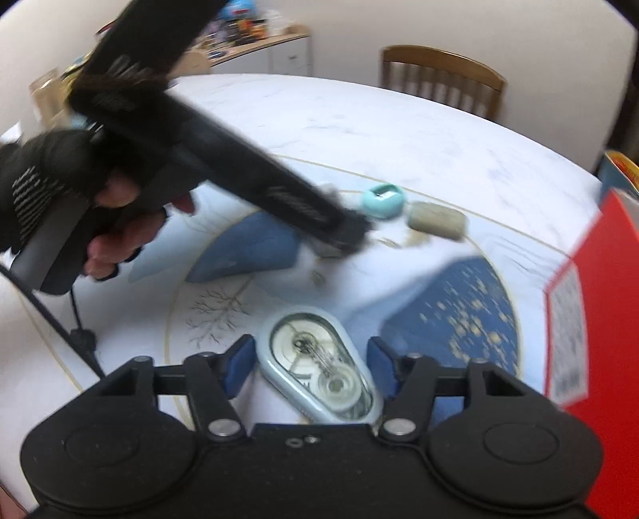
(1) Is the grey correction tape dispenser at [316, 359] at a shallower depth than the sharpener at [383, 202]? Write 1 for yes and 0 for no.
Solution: 1
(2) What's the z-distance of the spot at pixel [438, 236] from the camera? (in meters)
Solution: 0.243 m
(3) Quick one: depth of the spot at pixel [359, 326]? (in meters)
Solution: 0.192 m
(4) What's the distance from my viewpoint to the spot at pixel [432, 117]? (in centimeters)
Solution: 40.6 cm
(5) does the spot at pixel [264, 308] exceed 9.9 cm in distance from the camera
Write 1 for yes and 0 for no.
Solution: 1
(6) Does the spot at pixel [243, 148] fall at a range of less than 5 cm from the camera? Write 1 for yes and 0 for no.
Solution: 0
